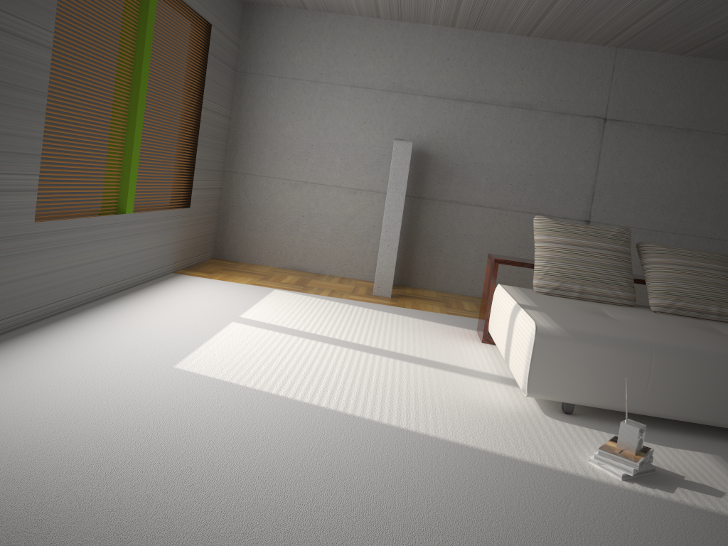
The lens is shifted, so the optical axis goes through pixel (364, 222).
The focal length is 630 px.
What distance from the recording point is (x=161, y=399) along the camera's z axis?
10.1 feet

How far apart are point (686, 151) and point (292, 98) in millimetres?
4694

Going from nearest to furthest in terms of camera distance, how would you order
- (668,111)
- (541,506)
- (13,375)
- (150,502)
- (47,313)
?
(150,502), (541,506), (13,375), (47,313), (668,111)

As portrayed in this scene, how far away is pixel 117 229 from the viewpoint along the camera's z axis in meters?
5.06

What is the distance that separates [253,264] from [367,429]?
492 cm

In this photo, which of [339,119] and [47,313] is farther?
[339,119]

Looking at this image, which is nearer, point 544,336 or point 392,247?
point 544,336

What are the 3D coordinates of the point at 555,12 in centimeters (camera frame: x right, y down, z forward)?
(193, -212, 633)

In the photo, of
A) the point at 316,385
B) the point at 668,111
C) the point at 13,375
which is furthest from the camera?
the point at 668,111

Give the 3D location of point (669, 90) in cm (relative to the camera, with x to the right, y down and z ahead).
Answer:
(356, -154, 732)

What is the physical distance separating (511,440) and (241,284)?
3.74 meters

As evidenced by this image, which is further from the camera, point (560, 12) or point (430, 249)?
point (430, 249)

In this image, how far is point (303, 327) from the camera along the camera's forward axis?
194 inches

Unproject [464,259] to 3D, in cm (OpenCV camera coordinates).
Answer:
(122, 44, 759)

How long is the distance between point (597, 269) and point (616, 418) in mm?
1394

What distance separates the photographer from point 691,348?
3.60 metres

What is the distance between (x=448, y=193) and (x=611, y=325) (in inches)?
151

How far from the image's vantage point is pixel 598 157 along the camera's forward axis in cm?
741

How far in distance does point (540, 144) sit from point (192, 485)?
6115mm

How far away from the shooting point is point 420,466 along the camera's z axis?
108 inches

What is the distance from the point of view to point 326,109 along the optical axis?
761 centimetres

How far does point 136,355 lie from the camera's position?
12.2ft

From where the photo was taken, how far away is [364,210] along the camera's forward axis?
7.65 meters
